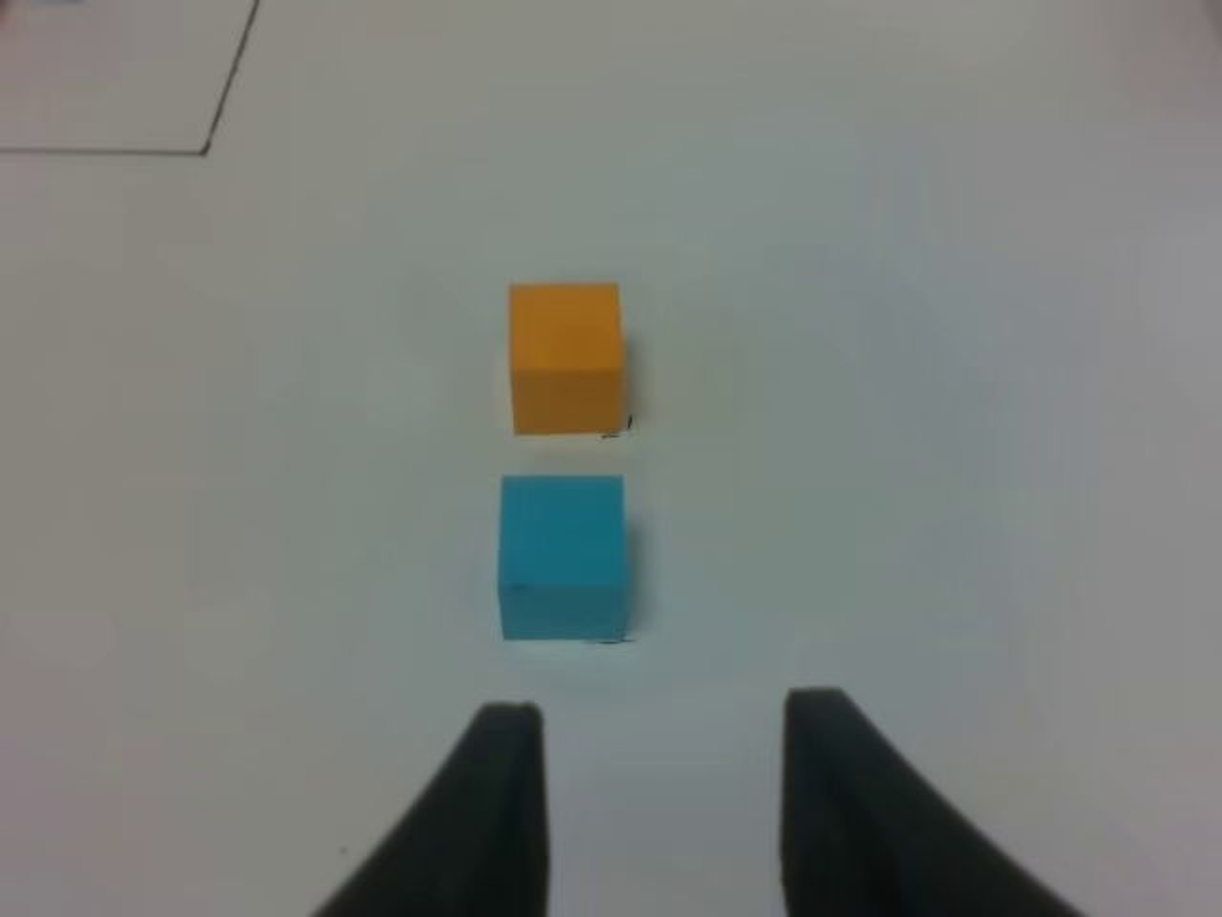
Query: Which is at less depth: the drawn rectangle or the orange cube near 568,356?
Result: the orange cube
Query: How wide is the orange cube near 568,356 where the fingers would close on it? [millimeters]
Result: roughly 41mm
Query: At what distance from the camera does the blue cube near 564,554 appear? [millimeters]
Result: roughly 366mm
